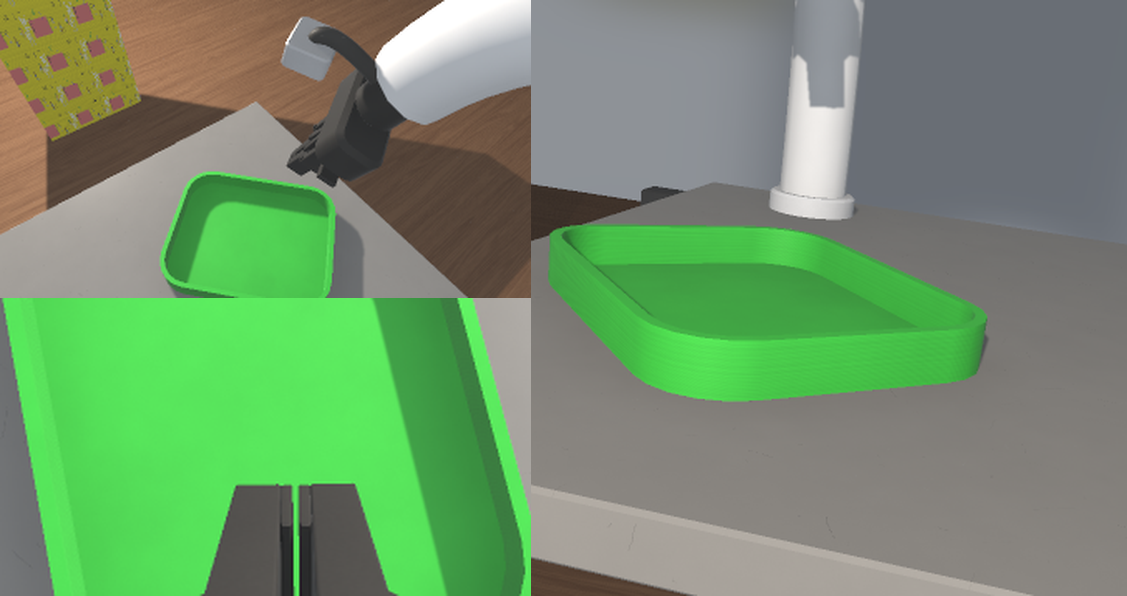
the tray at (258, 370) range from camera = 0.385 metres.
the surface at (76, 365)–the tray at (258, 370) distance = 0.086 metres.
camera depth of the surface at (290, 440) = 0.383 metres.
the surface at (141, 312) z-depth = 0.387 metres.
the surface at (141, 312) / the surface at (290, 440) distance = 0.095 metres.
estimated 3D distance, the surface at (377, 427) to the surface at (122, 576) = 0.137 metres.
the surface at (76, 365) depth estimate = 0.385 metres.
